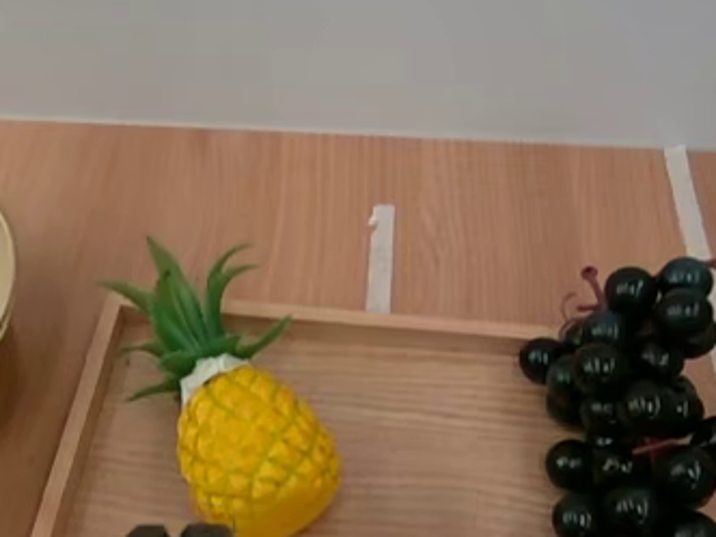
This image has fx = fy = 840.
For point <466, 91> versus point <39, 335>, closer to the camera is point <39, 335>.
For point <469, 44> versus point <91, 356>, closer to the camera is point <91, 356>.
The distance between the camera and point <372, 22> comes out to 451 mm.
Point <652, 44> is at a depth of 456 mm.
The image puts point <604, 195> at a depth of 479 mm.
